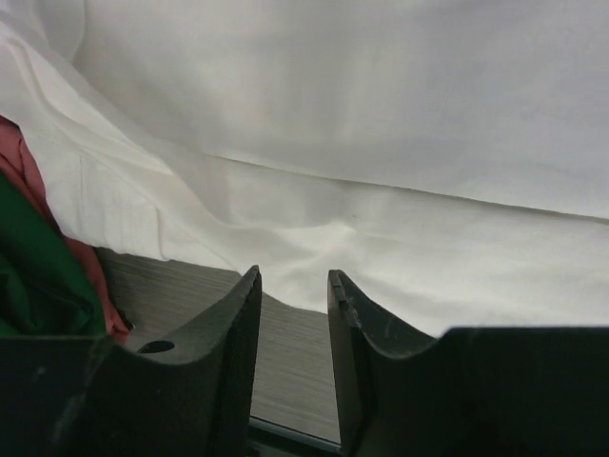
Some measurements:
Prompt: To move the white cloth located at (x=200, y=132) toward the middle of the image, do I slide it right or left?
Response: right

Prompt: Is the white cloth located at (x=200, y=132) closer to the image's left edge than to its right edge?
Response: yes

Prompt: Which vertical rule-of-thirds line is the green cloth located at (x=48, y=294) nearer to: left or right?
Response: left

Prompt: Measured horizontally, which side edge of the photo is a longer distance from the green cloth located at (x=48, y=294): right or left?
Response: right

